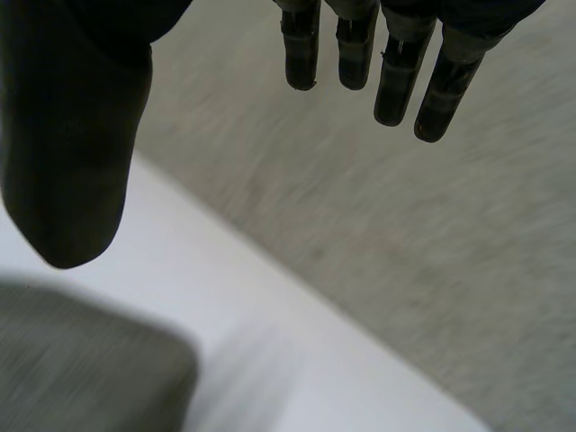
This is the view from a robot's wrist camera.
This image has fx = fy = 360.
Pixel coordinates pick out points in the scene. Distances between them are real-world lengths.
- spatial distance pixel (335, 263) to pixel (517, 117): 40 centimeters
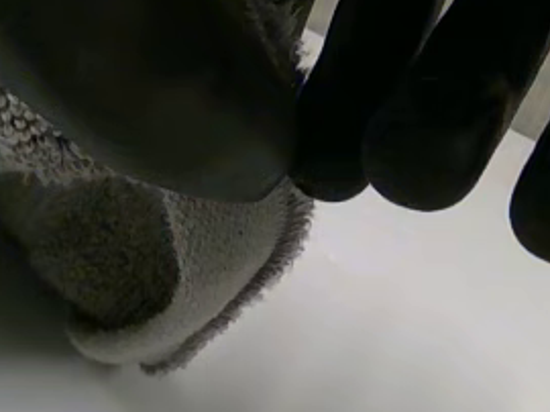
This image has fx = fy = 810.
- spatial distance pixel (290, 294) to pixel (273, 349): 3 centimeters
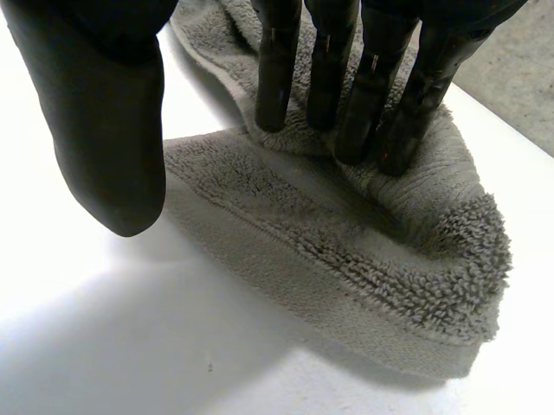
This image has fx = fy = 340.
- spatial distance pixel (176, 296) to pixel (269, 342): 4 centimeters
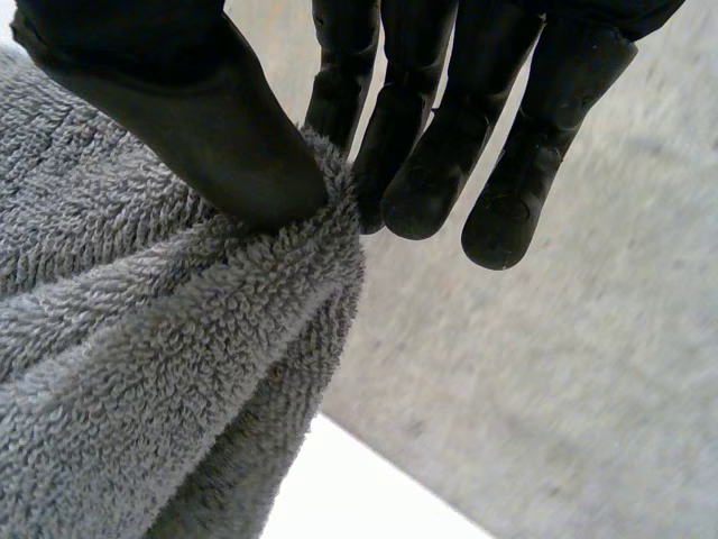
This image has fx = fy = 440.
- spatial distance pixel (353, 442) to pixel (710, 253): 55 centimeters
